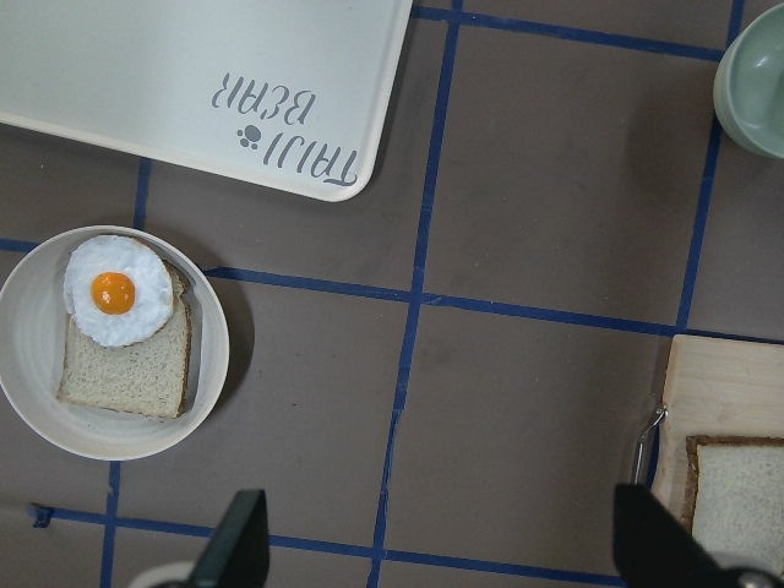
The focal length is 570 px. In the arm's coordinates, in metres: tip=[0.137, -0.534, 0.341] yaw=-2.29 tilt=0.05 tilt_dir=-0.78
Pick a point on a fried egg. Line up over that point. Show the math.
Fried egg: pixel (118, 297)
Spot straight below the gripper: (408, 342)
Offset right in the picture ≈ -0.239 m
Offset up in the picture ≈ 0.046 m
Picture right, in the arm's axes = (cos(yaw), sin(yaw)) = (cos(-2.29), sin(-2.29)) = (-0.659, -0.752)
Picture up, in the arm's axes = (-sin(yaw), cos(yaw)) = (0.752, -0.659)
Move = offset right × picture right + offset up × picture up = -0.239 × (-0.659, -0.752) + 0.046 × (0.752, -0.659) = (0.192, 0.149) m
New position = tip + move = (0.137, -0.534) + (0.192, 0.149) = (0.329, -0.385) m
Distance to move = √(0.192² + 0.149²) = 0.243 m
Lined up to begin with (within 0.02 m)? 0.243 ≥ 0.02, so no
